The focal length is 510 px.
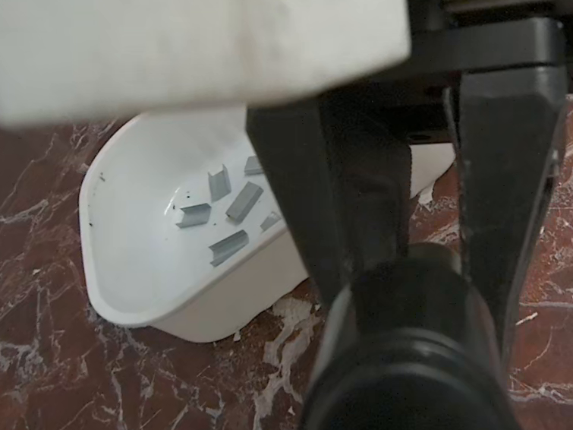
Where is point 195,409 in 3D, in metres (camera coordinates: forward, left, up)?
(0.332, 0.046, -0.101)

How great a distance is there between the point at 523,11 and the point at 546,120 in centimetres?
2.6

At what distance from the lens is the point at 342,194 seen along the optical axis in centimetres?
11.7

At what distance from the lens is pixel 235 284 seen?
0.978 feet

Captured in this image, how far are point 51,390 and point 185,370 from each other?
3.93 inches

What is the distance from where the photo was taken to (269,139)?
0.12 meters

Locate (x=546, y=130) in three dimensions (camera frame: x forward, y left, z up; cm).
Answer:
(8.8, -4.9, 1.5)

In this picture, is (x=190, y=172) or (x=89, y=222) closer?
(x=89, y=222)

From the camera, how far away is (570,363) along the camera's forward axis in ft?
0.77

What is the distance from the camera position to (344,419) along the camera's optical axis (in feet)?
0.21

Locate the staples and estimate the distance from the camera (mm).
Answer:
(248, 202), 385 mm

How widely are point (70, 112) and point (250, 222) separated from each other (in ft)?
1.07

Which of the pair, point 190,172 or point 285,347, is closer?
point 285,347

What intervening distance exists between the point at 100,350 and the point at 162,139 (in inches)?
5.40

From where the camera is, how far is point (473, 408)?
2.36 inches

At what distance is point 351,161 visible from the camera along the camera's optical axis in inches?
4.81

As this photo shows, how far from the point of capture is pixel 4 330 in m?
0.45

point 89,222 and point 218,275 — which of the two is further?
point 89,222
